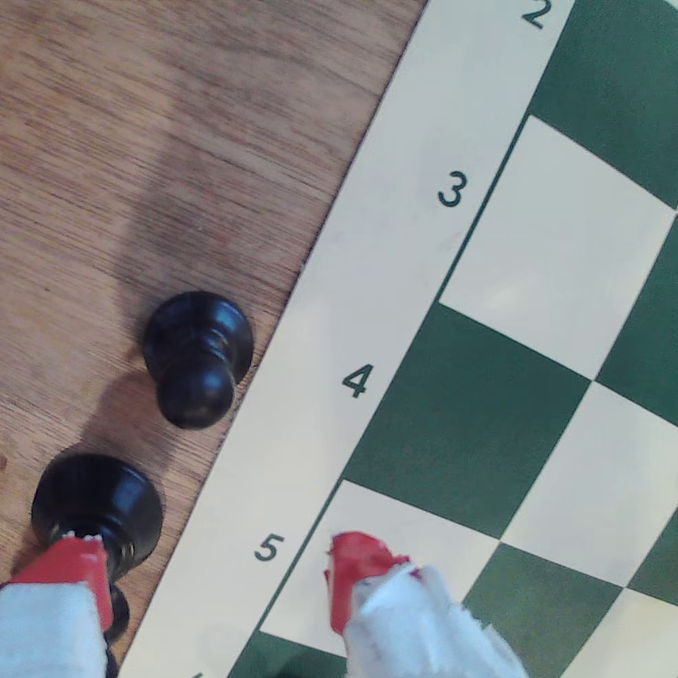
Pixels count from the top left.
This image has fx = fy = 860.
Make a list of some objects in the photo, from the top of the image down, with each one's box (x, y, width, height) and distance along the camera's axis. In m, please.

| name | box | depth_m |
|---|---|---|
| black chess piece | [143, 291, 111, 138] | 0.134 |
| black chess pawn | [31, 454, 132, 190] | 0.145 |

